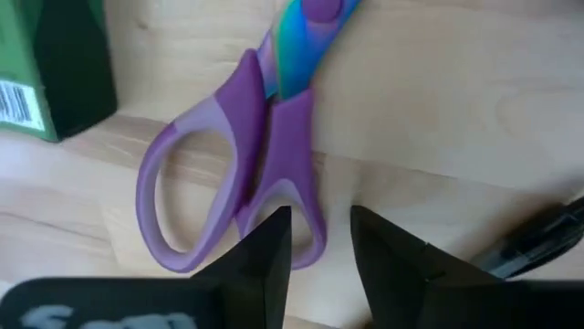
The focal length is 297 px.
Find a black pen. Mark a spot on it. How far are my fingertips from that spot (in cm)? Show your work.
Where the fingertips would meet: pixel (321, 217), depth: about 10.9 cm
Black pen: pixel (539, 240), depth: about 9.2 cm
Forward = object depth - fingertip depth = 9.2 - 10.9 = -1.7 cm
Right of the fingertips: about 6.7 cm
Down from the fingertips: about 0.5 cm
Straight-line distance = sqrt(forward^2 + right^2 + down^2) = sqrt((-1.7)^2 + 6.7^2 + 0.5^2) = 6.9 cm
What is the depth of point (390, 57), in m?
0.082
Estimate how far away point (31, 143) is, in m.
0.128
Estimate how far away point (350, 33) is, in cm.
8.1
